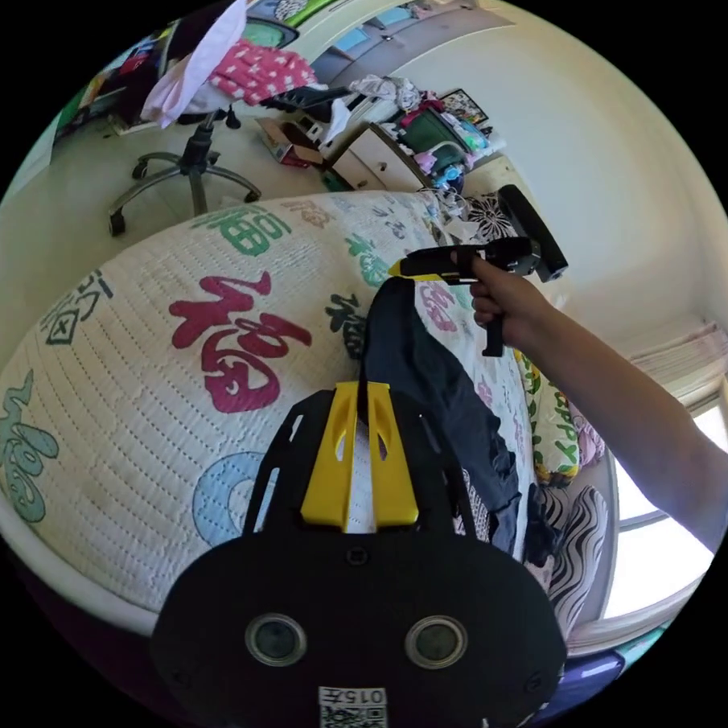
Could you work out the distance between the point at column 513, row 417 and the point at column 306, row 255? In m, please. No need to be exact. 0.92 meters
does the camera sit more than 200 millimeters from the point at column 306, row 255 yes
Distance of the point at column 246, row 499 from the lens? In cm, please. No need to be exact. 14 centimeters
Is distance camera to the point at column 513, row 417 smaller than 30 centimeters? no
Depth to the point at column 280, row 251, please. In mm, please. 242 millimeters
